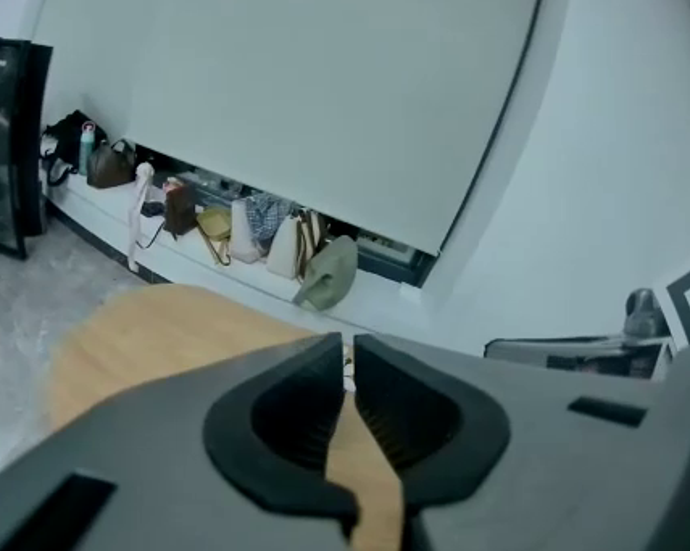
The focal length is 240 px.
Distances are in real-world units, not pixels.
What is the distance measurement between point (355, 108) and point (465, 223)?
0.664 metres

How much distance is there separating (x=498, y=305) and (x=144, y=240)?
5.247 ft

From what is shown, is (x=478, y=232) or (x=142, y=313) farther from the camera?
(x=478, y=232)

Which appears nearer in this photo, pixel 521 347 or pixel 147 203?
pixel 521 347

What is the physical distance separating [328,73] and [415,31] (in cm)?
39.0

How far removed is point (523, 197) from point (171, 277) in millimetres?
1522

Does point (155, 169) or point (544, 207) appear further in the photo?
point (155, 169)

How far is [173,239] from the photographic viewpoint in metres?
0.923

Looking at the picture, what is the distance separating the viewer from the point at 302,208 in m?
1.002

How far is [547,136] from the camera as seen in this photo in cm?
60.5

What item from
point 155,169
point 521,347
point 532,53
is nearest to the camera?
point 521,347

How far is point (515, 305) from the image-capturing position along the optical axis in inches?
37.38

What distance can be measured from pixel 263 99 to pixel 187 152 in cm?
45.3

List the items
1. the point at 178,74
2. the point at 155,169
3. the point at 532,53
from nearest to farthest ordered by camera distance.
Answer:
the point at 532,53
the point at 178,74
the point at 155,169

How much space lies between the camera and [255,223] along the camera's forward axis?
85.8 cm

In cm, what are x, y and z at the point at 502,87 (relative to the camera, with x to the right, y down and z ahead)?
(66.2, -74.1, 70.0)

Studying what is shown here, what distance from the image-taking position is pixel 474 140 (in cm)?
82.6

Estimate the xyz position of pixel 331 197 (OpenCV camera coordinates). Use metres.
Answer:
(-0.059, -0.325, 0.977)

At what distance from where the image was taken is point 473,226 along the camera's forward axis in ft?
2.913

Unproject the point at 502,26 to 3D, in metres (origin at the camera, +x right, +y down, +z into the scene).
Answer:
(0.665, -0.983, 0.558)

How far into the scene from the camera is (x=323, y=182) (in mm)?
948

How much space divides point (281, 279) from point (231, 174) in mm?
519

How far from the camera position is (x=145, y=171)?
34.70 inches
